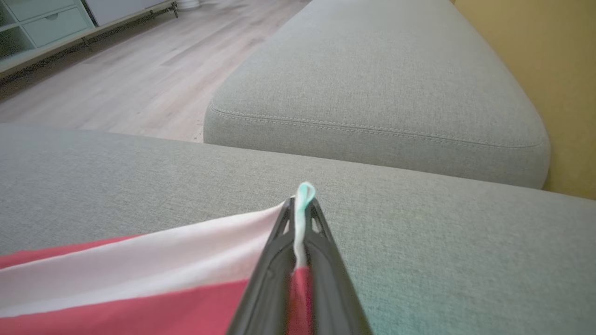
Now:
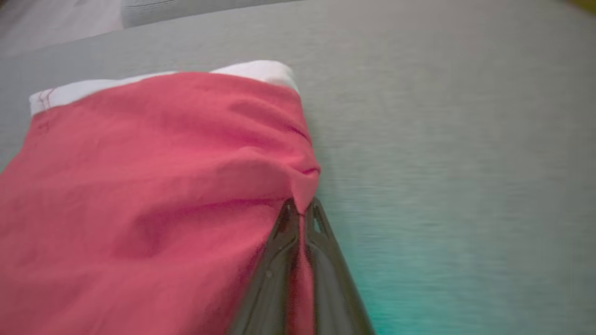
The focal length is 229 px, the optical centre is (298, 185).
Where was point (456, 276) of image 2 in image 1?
out of view
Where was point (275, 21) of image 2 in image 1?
[396, 202]
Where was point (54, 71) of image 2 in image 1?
[111, 178]
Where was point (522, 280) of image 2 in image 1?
out of view
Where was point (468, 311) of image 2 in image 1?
out of view
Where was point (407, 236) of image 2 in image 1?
out of view
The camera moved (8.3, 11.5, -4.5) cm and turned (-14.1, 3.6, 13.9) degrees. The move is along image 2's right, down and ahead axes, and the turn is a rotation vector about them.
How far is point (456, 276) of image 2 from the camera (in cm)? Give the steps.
Same point in image 1: out of view, so can't triangulate
Depth ≈ 10.6 cm
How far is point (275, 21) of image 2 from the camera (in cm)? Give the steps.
Same point in image 1: (396, 202)
Lens distortion: small
Corrected for the turn = (396, 202) rotated by (14.1, -3.6, -13.9) degrees = (376, 123)
Shift in y = 123 - 21 = 102 px
Pixels from centre = 123 - 185 = -62 px
Depth = (focal length * move down - pixels from centre * move ahead) / shift = (229 * 11.5 - (-62) * (-4.5)) / 102 = (2633.5 - 279) / 102 = 2354.5 / 102 = 23.1 cm
